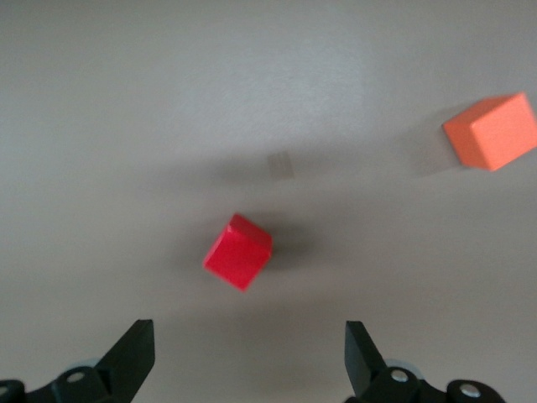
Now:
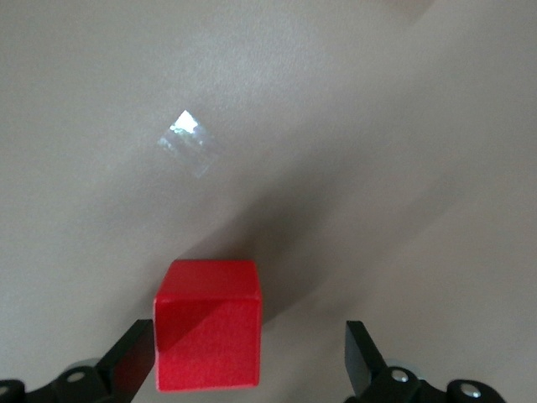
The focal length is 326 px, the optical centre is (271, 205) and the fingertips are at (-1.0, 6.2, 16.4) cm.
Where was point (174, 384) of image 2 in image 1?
[213, 265]
